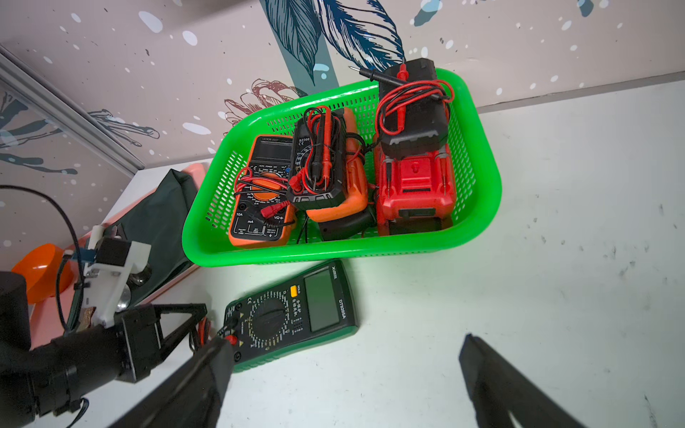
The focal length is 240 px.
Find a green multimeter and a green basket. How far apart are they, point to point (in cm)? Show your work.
Green multimeter: at (298, 315), depth ≈ 28.7 cm
Green basket: at (208, 247), depth ≈ 30.9 cm
Difference across the image ≈ 14.1 cm
Depth difference = 30.9 - 28.7 = 2.2 cm
Total distance = √(difference across the image² + depth difference²) = √(14.1² + 2.2²) = 14.3 cm
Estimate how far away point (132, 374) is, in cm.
24.2
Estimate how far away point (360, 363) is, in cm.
26.6
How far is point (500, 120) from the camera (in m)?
0.384
